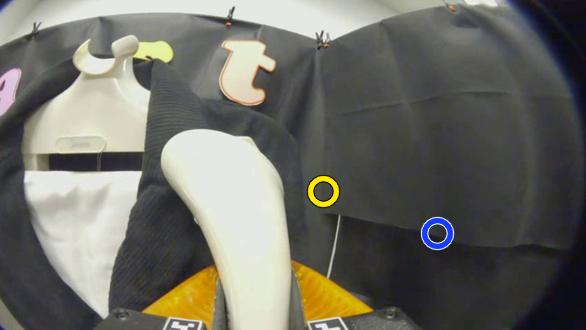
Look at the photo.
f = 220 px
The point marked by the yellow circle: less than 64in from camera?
Yes.
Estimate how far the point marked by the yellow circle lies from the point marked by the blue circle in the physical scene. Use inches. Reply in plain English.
Looks like 17.3in.
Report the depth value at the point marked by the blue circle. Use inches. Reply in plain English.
16.7in or so.
